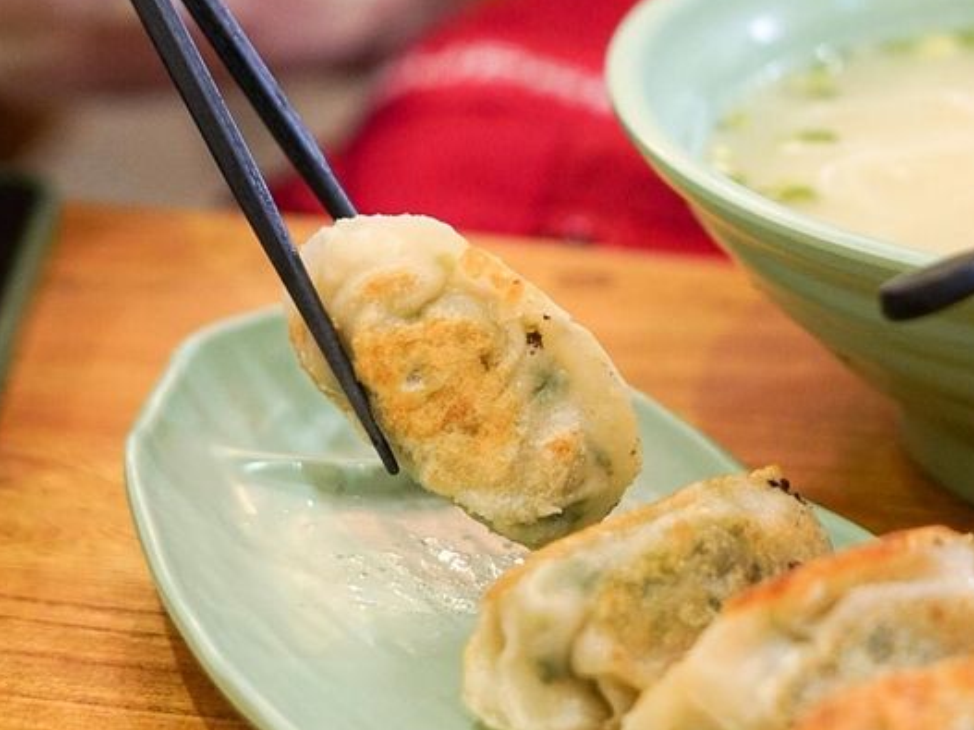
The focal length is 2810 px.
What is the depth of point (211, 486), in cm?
57.1
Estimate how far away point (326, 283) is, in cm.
53.7
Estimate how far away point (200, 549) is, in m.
0.54
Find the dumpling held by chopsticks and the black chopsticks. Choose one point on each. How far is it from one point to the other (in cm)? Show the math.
Dumpling held by chopsticks: at (474, 374), depth ≈ 52.5 cm
Black chopsticks: at (185, 63), depth ≈ 53.1 cm
Offset across the image ≈ 8.0 cm
Depth offset = 53.1 - 52.5 = 0.6 cm
Distance = √(offset across the image² + depth offset²) = √(8.0² + 0.6²) = 8.0 cm
